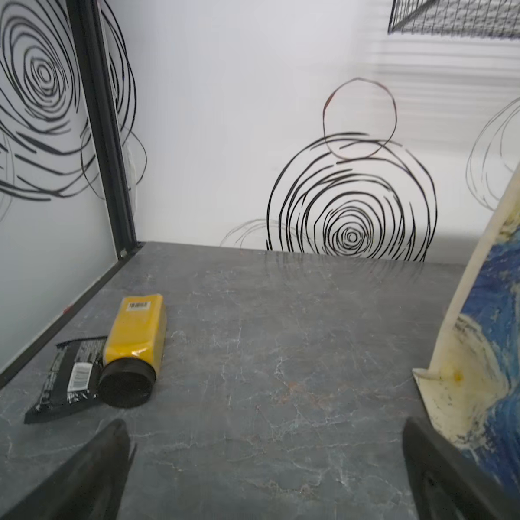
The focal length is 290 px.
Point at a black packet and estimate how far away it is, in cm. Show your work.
Position in the image: (69, 387)
Edges: (61, 417), (69, 340)
Apparent size = √((69 − 61)² + (417 − 340)²) = 77 px
Actual size ≈ 6.9 cm
Distance from the camera = focal length × actual size / apparent size = 290 × 6.9 / 77 = 26.0 cm
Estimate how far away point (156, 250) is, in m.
0.50
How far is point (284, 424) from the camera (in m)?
0.24
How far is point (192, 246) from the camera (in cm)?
51.9
